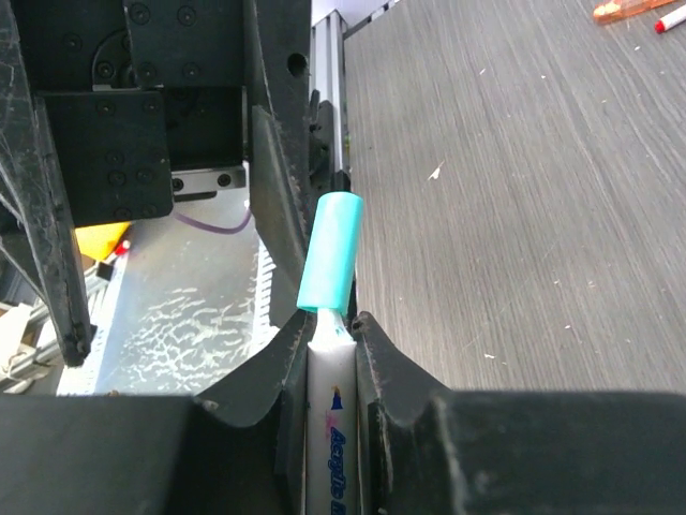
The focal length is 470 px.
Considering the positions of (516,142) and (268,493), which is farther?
(516,142)

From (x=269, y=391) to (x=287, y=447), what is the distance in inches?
0.42

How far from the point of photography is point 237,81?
17.1cm

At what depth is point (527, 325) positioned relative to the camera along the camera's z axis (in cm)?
33.0

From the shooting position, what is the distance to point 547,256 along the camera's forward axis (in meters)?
0.344

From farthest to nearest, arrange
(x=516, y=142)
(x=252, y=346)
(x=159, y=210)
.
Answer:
(x=252, y=346), (x=516, y=142), (x=159, y=210)

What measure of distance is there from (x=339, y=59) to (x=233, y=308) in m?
0.381

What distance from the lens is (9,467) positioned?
0.031m

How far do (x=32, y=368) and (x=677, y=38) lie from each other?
100.7 centimetres

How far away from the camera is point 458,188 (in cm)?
42.6

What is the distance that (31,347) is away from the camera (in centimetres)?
87.3

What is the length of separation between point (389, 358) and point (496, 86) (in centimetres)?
42.3

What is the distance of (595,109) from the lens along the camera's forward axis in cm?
37.2

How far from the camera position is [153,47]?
0.154 m

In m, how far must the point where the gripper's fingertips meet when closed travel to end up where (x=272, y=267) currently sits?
0.394

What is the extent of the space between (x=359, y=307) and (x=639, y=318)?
0.225m

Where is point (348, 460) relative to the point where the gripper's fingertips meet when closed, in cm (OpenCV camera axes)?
(0.5, 2.7, -4.3)

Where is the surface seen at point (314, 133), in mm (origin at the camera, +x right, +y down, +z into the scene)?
(-35, -155, 582)

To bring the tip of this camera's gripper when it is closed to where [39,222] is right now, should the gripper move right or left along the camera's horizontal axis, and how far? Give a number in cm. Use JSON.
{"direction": "left", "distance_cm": 7.1}

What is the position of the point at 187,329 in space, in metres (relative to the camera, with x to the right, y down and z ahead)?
(-0.199, 0.093, 0.589)

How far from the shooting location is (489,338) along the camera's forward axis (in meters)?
0.344

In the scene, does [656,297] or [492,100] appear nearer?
[656,297]

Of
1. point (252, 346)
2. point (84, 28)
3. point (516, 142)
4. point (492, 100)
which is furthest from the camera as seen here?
point (252, 346)

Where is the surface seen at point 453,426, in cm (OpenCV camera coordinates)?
(0.8, 1.2, 3.3)

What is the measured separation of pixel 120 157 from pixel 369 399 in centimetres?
13.7

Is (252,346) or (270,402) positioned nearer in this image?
(270,402)

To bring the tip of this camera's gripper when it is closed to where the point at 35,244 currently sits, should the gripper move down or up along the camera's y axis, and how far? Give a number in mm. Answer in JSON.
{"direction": "up", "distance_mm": 23}
